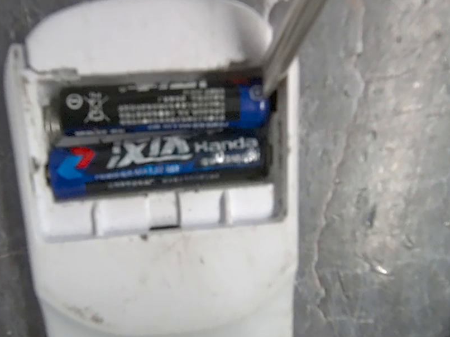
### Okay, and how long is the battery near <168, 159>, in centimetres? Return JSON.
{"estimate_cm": 4.4}

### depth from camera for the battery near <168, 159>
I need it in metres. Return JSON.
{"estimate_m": 0.074}

